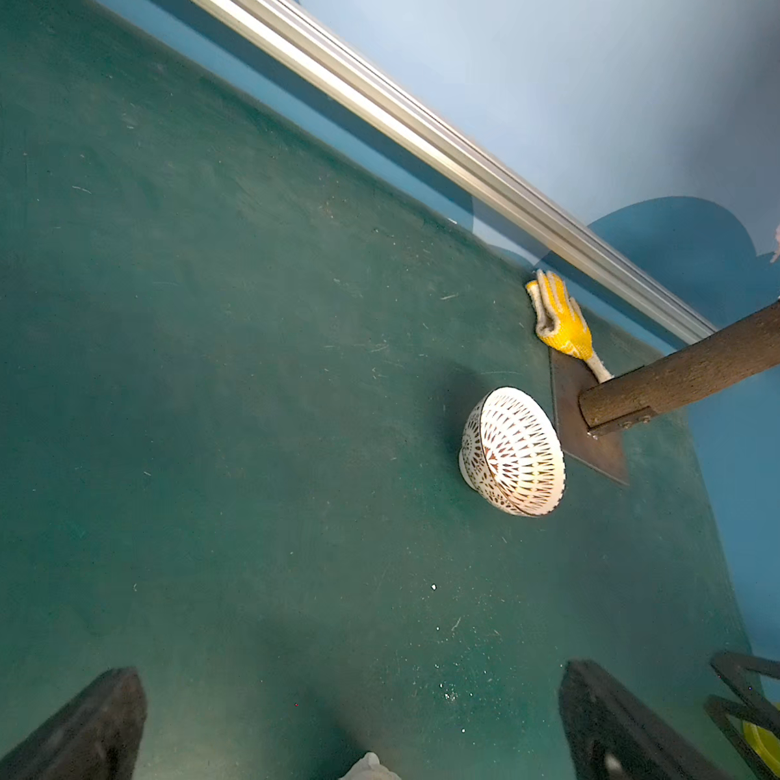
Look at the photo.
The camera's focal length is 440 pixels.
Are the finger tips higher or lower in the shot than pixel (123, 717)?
Higher.
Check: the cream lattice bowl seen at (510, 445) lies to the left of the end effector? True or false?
False.
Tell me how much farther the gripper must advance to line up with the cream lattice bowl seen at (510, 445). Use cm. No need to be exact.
29
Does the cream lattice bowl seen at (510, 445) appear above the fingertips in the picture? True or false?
True.
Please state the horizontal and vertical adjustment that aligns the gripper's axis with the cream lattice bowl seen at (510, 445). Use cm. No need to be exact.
right by 15 and down by 11
